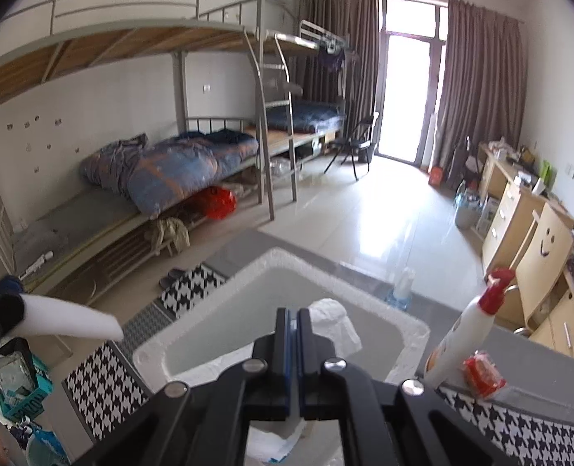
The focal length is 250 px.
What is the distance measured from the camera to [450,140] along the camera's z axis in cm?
263.6

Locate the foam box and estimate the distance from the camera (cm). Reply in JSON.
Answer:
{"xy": [237, 299], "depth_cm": 21.4}

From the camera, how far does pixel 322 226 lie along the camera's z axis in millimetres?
1972

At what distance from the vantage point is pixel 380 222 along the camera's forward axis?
2058mm

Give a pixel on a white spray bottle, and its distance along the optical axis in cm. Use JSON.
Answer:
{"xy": [469, 328], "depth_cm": 20.8}

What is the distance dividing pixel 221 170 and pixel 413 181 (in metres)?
2.39

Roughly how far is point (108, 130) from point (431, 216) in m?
3.03

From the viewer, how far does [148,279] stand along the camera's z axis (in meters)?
1.38

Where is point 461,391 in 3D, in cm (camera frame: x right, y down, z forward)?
(25.3, 22.5, 24.5)

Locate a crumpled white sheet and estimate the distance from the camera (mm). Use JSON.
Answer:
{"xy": [335, 324], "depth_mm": 126}

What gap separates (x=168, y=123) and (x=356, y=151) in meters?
2.23

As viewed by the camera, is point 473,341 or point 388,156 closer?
point 473,341

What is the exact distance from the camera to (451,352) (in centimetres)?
22.7

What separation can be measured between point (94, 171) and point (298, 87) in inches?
65.29

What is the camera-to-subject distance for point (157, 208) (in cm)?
115.1

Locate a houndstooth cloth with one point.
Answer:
[535, 436]

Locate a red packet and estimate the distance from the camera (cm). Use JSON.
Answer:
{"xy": [484, 372], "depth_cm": 24.3}

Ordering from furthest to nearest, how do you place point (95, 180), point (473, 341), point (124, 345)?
point (95, 180)
point (124, 345)
point (473, 341)

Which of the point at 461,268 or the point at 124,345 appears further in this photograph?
the point at 461,268

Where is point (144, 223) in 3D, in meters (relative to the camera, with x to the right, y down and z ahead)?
(-1.025, -0.082, 1.622)

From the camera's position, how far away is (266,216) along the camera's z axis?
204.7 cm

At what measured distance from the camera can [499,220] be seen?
4.515ft
